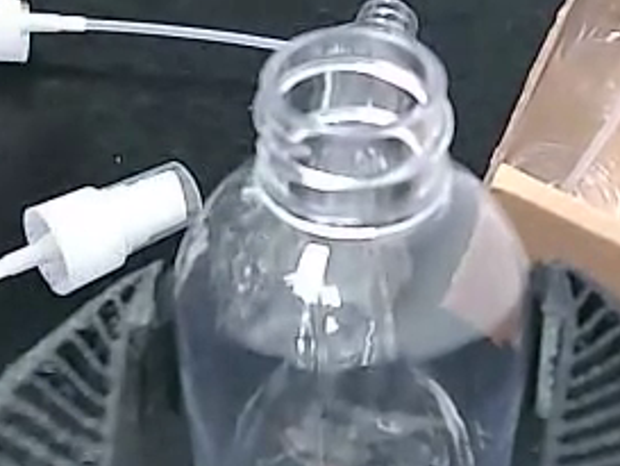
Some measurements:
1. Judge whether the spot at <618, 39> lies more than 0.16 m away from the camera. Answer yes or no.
yes
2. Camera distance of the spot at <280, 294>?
approx. 0.11 m
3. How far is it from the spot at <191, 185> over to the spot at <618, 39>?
approx. 0.12 m
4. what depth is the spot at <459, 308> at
approx. 0.11 m
